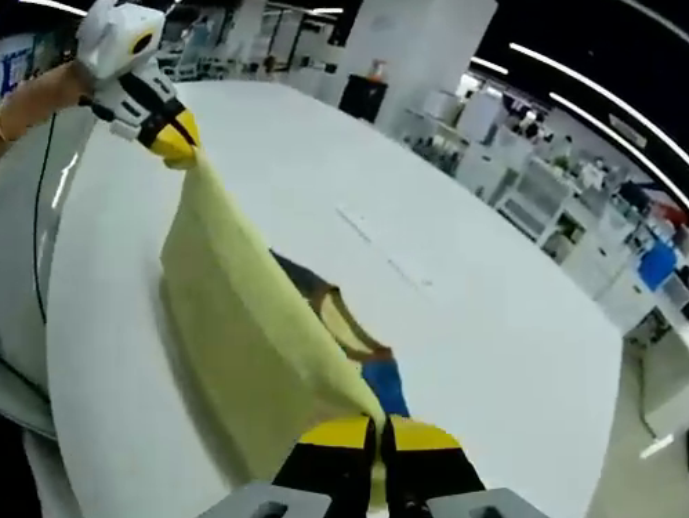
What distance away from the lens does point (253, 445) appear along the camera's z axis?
0.551ft

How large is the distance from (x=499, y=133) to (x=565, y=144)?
13.751 feet

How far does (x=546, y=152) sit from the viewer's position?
433.4cm

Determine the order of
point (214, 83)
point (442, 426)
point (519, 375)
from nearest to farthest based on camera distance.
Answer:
point (442, 426), point (519, 375), point (214, 83)

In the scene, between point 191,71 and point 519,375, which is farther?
point 191,71

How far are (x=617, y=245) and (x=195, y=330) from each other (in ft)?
7.91

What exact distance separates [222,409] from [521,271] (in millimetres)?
706

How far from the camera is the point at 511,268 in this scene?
63.8cm

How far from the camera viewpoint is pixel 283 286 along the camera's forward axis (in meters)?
0.16

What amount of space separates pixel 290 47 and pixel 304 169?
5.35m

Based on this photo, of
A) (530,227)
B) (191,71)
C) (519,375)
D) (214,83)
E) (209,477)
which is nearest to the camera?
(209,477)

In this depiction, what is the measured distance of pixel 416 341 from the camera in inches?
15.33

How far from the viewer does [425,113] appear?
2.43 metres

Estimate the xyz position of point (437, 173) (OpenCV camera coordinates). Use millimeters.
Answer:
(335, -322, 1016)

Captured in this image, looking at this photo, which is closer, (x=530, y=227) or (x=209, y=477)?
(x=209, y=477)

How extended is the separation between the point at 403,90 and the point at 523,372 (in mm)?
2901

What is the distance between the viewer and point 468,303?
0.49 meters

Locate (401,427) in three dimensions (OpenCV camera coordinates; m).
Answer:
(0.019, 0.060, 0.091)

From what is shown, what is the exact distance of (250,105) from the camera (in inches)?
43.98

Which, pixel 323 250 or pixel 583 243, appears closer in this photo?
pixel 323 250

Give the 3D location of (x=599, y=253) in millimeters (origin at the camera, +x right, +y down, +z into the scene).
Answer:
(1797, -80, 1499)

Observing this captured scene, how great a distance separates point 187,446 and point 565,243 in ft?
8.55

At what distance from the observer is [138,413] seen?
212mm
